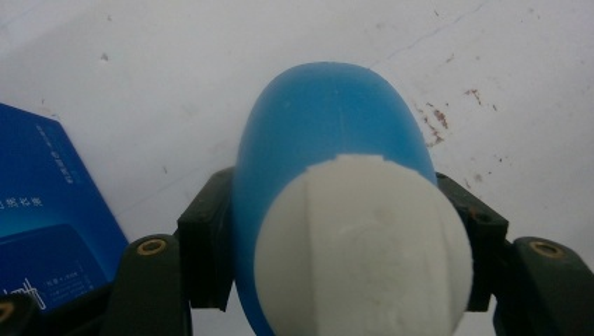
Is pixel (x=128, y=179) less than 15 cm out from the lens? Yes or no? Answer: No.
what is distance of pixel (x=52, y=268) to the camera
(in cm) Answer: 15.4 cm.
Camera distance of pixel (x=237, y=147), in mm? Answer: 235 mm.
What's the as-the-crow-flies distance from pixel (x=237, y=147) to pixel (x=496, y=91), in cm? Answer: 20.8 cm.
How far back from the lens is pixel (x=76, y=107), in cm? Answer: 23.6 cm.
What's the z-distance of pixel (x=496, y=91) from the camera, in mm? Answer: 237 mm.
